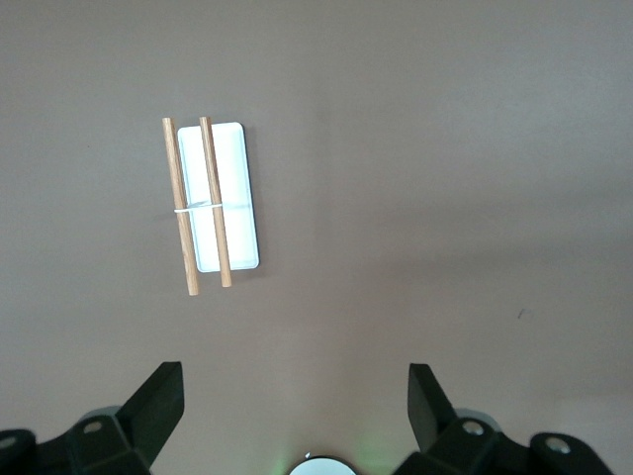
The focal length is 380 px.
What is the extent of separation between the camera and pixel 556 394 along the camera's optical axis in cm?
69.1

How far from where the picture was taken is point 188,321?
0.681 m

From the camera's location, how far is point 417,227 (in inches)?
25.36

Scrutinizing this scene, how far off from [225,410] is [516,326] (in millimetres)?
549

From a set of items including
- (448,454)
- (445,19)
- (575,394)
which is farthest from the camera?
(575,394)

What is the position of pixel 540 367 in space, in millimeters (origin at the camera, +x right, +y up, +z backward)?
(397, -226, -683)

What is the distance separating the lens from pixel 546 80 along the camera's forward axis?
0.601 m

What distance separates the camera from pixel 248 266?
656 mm

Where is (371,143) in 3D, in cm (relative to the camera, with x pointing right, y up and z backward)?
(8.4, 15.9, -62.2)

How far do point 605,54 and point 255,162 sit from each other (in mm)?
575

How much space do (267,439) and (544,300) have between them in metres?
0.562

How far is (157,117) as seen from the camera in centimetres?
62.2

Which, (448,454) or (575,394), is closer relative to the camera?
(448,454)

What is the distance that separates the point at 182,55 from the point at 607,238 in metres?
0.763

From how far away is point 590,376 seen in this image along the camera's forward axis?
2.244 feet

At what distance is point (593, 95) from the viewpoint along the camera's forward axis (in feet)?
1.979
